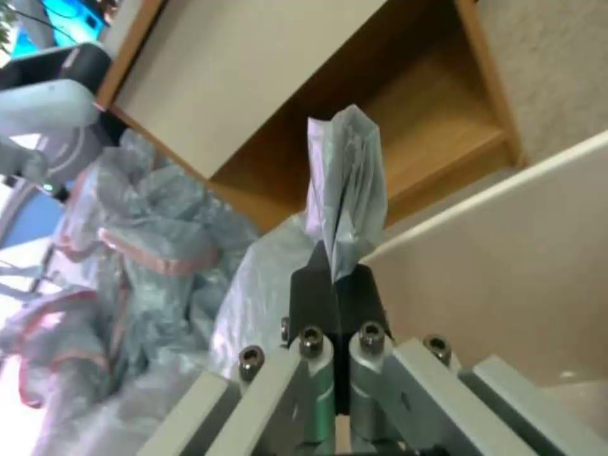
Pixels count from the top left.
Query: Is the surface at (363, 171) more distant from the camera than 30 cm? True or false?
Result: False
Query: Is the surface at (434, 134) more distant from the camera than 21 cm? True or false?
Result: True
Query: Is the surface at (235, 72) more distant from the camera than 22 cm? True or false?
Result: True
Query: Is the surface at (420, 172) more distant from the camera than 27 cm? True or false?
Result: True
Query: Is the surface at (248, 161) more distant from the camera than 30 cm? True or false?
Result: True
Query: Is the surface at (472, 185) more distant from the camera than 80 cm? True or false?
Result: False
